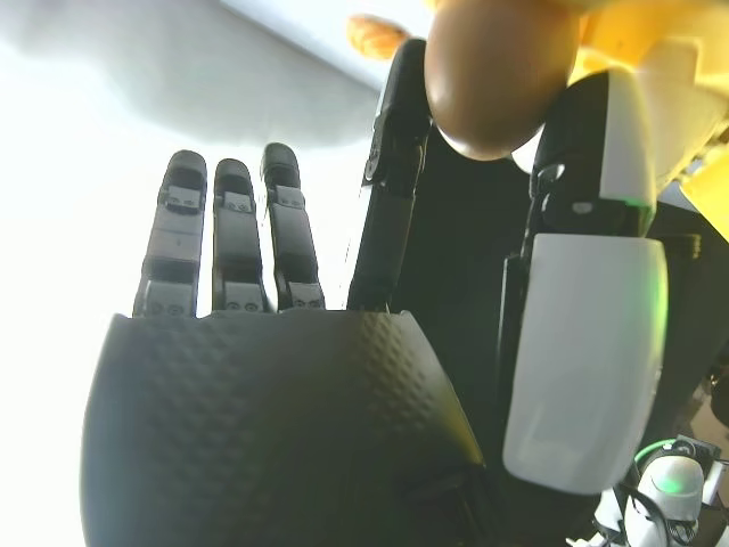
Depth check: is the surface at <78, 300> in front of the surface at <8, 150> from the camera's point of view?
no
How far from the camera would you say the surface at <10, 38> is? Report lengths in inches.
8.3
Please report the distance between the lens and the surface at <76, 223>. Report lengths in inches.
10.3
